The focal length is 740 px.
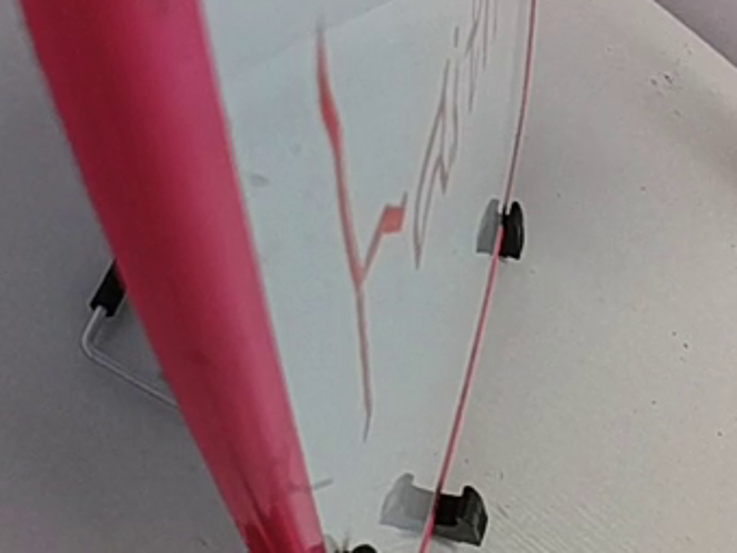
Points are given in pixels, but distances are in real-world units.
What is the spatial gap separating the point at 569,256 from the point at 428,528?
186 mm

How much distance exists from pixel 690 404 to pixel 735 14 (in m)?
0.470

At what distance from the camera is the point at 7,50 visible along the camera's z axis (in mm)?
335

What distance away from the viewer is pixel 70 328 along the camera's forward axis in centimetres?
27.4

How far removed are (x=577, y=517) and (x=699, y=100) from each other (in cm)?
41.0

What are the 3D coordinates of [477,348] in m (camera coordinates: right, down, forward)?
(0.051, 0.034, 0.344)

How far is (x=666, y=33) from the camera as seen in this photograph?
2.064 ft

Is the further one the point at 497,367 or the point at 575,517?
the point at 497,367

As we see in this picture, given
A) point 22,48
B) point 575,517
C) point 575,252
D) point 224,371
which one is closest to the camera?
point 224,371

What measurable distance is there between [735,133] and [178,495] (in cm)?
53.2

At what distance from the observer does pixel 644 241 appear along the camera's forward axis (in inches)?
17.20

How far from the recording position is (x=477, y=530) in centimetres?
27.3

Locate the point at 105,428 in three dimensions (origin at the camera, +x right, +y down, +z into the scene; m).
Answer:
(-0.096, 0.058, 0.259)

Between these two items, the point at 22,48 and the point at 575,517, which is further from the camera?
the point at 22,48

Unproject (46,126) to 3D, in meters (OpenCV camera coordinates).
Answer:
(-0.152, -0.069, 0.321)

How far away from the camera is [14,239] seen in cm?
28.4

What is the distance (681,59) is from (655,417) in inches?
15.21

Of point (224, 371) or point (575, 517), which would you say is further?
point (575, 517)

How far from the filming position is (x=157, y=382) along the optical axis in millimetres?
277

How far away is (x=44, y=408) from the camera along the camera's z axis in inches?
9.97

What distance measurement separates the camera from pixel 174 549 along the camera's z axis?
245mm

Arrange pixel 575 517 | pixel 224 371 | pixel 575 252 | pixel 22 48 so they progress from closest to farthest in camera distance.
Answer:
pixel 224 371
pixel 575 517
pixel 22 48
pixel 575 252

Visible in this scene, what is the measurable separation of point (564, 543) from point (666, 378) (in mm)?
124
